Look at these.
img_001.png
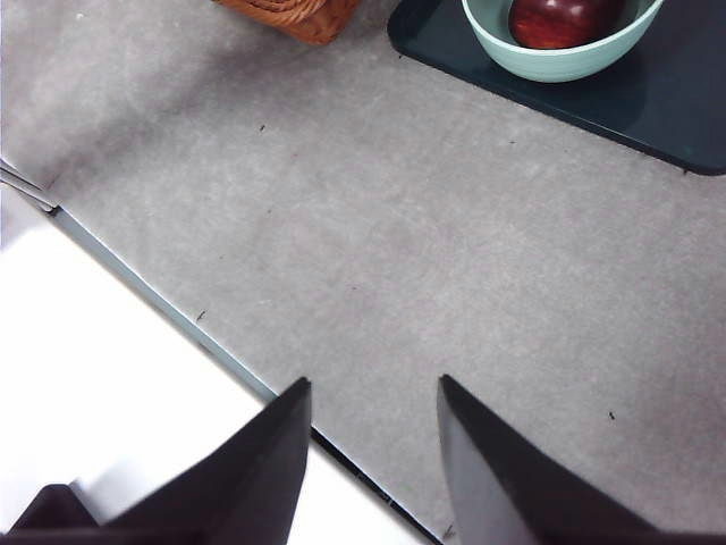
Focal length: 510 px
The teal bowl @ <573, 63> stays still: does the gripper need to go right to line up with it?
Yes.

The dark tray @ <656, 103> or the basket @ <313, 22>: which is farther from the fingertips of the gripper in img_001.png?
The basket.

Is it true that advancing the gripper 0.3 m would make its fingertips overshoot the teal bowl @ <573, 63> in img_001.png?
Yes.

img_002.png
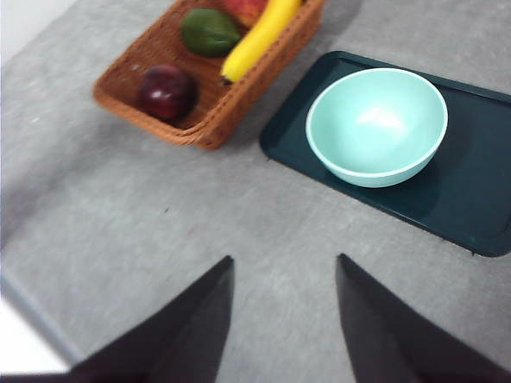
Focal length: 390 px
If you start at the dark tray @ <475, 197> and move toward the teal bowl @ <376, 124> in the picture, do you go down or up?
Up.

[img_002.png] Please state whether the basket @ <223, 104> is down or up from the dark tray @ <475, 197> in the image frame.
Up.

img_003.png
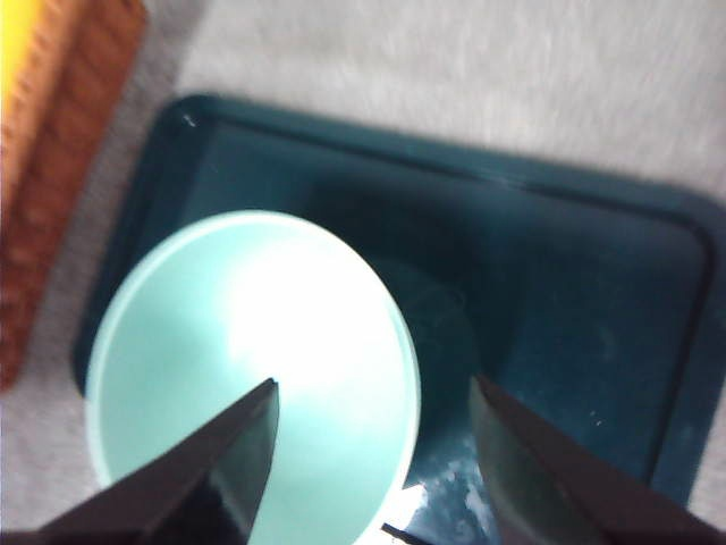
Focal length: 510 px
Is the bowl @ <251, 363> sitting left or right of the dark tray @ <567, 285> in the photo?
Left.

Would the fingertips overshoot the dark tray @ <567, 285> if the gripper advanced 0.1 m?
Yes.

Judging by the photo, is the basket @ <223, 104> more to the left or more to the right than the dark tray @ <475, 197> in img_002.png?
Left.

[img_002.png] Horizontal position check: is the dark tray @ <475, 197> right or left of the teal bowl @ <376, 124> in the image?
Right.

